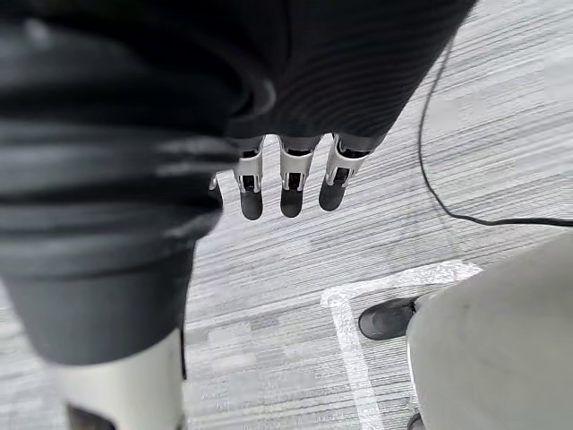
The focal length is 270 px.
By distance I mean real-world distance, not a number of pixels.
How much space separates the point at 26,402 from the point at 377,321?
105.5 centimetres

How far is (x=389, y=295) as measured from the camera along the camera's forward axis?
529 mm

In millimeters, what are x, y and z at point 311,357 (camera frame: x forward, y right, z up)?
(553, 66, -268)

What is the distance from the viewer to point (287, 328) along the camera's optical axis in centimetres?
57.5

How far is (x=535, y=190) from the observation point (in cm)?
49.2

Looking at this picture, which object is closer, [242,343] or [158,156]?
[158,156]

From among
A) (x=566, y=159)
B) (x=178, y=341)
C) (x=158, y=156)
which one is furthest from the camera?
(x=566, y=159)

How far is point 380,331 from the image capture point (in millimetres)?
496

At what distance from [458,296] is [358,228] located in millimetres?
457

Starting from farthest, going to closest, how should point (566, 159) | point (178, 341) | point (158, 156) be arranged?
point (566, 159) → point (178, 341) → point (158, 156)

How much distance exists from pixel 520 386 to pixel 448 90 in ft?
2.11

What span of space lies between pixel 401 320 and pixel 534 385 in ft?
1.43

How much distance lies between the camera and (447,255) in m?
0.51

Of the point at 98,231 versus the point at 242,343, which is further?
the point at 242,343

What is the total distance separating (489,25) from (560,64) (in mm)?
158

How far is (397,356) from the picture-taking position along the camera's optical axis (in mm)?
508

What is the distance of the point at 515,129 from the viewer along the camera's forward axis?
20.34 inches

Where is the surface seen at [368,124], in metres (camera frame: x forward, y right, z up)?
(0.075, 0.025, 0.028)

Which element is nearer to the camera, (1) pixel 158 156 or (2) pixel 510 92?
(1) pixel 158 156

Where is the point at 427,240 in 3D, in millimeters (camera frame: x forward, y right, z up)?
(526, 289, -27)

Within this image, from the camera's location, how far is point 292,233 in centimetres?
60.4

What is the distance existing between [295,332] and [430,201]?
0.38 meters

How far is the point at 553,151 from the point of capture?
0.49 metres
